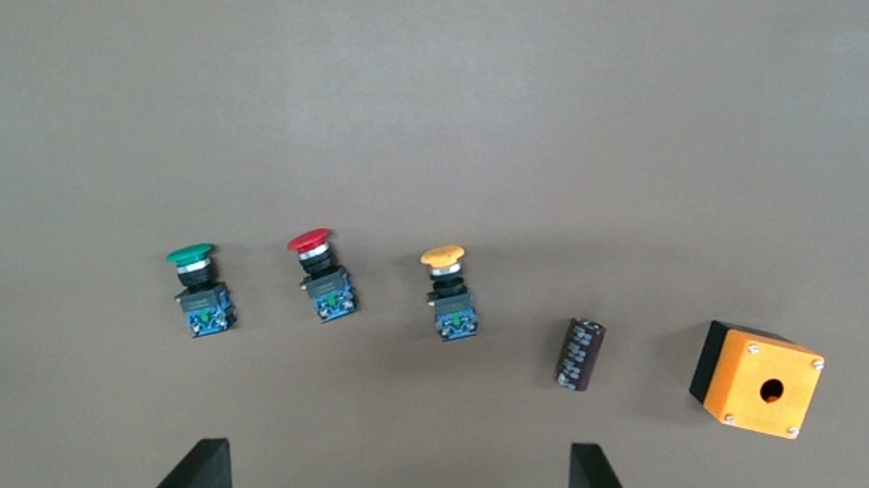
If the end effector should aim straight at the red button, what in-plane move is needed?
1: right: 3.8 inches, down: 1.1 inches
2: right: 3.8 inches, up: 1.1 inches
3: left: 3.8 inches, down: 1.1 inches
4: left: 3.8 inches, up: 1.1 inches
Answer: 4
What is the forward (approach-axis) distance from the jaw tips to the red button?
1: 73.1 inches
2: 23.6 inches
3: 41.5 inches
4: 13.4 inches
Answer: 4
